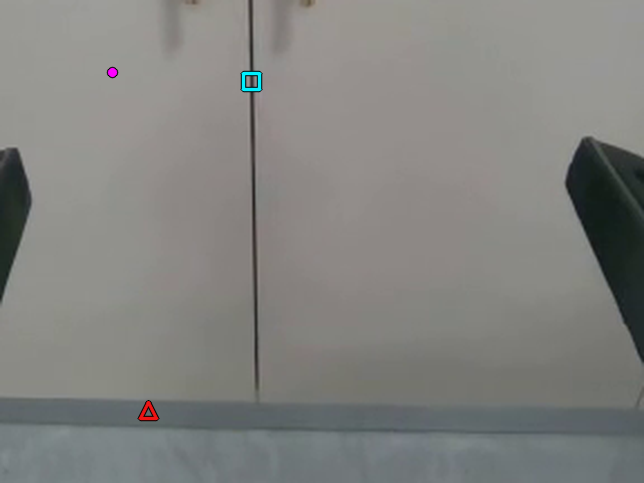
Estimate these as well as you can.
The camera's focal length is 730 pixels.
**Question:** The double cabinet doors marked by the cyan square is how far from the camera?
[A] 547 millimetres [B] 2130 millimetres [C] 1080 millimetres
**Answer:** A

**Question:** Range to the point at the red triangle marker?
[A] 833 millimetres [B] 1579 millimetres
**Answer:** A

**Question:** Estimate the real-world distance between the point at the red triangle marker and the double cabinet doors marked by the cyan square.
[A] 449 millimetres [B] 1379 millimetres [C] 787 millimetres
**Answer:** A

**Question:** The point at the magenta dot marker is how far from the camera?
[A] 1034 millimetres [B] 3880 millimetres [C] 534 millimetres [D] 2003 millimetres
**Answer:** C

